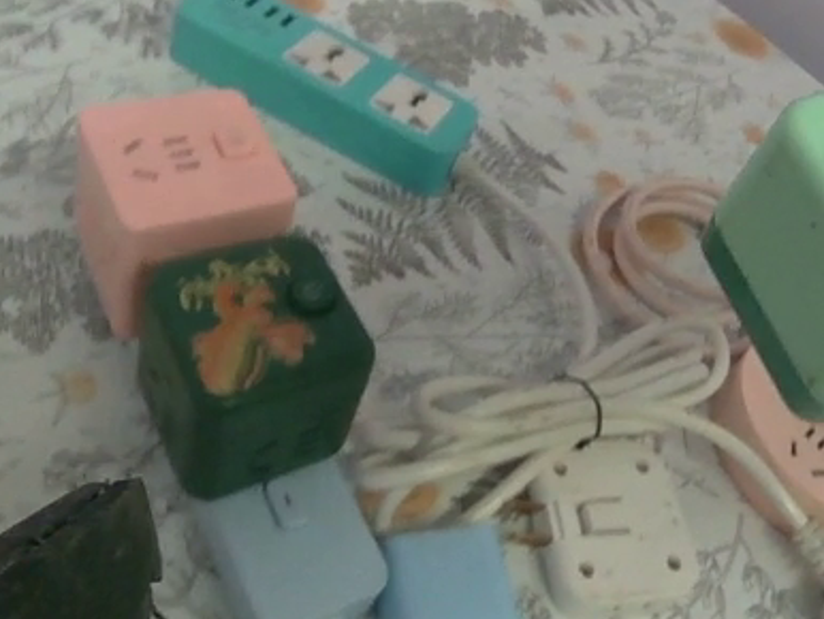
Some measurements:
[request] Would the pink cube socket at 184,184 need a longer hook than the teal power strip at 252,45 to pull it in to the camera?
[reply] no
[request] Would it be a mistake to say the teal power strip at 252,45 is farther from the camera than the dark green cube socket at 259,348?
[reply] no
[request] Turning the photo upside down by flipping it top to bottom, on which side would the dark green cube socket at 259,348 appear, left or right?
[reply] left
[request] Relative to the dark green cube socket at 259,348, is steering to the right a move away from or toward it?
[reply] away from
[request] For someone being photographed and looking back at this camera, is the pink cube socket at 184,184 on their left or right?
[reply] right
